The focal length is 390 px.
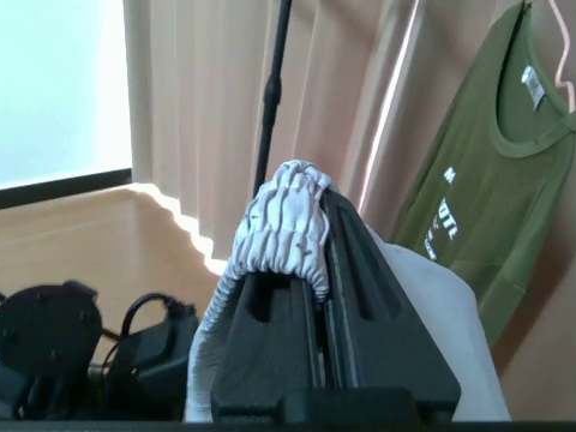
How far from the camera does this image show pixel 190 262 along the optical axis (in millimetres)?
1442

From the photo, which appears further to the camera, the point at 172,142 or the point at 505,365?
the point at 172,142

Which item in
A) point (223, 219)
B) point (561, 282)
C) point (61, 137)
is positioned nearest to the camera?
point (561, 282)

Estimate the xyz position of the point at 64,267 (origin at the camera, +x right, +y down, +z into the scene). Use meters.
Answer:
(-0.805, 0.184, 1.368)

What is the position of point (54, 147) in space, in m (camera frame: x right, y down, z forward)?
(-1.067, -0.316, 1.735)

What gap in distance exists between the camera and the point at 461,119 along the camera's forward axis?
24.19 inches

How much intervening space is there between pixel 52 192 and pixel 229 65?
1.283m

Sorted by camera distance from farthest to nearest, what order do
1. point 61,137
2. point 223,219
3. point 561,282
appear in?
1. point 61,137
2. point 223,219
3. point 561,282

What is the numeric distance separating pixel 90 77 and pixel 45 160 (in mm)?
440

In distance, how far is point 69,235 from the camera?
151.2 cm

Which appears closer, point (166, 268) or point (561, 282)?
point (561, 282)

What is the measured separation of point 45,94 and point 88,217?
1.816ft

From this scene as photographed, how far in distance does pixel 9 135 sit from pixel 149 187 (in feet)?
2.132

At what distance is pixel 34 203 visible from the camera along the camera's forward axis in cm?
166.9

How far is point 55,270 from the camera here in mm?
1354

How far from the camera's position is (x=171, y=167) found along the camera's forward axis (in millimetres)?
1374

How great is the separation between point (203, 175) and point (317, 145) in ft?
1.774

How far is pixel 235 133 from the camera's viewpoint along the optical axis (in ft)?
3.454

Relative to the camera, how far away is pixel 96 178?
1.871 m

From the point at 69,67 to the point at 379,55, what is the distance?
1440 millimetres

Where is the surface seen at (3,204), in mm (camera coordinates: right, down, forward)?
(-1264, -51, 1672)

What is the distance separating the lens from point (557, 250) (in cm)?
58.7

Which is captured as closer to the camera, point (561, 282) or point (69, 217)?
point (561, 282)
